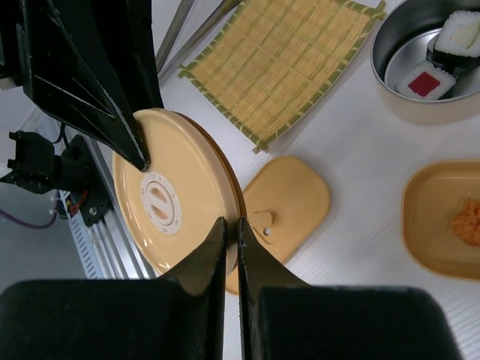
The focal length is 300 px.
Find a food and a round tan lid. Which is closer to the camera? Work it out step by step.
Food: at (466, 224), depth ≈ 24.6 cm
Round tan lid: at (172, 202), depth ≈ 17.7 cm
Depths: 17.7 < 24.6
Closer to the camera: round tan lid
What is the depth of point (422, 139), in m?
0.304
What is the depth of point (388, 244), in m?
0.302
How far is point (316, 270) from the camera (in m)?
0.333
